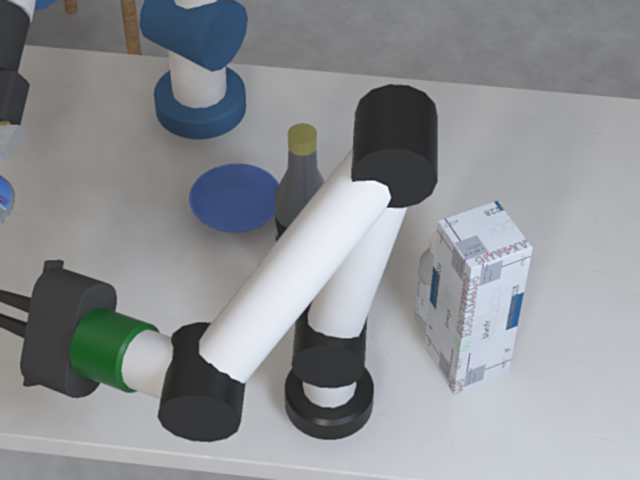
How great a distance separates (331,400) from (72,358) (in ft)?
0.963

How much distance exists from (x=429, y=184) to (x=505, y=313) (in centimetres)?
29.6

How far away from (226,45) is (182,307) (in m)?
0.326

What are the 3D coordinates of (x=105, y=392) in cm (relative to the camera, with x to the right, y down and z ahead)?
(-22.9, 16.2, 143.3)

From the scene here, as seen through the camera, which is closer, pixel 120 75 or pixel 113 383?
pixel 113 383

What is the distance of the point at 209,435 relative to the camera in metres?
1.158

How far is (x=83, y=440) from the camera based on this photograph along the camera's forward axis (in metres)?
1.393

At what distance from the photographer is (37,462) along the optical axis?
2231 mm

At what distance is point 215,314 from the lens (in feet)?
4.931

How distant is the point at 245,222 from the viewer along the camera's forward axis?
1589 millimetres

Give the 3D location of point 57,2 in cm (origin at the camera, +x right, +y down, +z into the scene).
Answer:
(-59.0, -53.4, 302.2)

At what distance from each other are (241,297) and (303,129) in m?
0.285

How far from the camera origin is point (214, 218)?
62.69 inches

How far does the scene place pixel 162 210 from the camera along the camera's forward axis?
1.606 metres

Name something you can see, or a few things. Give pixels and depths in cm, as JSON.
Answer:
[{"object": "bowl", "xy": [234, 197], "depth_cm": 161.6}]

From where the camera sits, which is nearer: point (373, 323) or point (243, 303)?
point (243, 303)

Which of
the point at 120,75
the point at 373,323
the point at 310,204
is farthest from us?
the point at 120,75

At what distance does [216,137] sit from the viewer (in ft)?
5.541
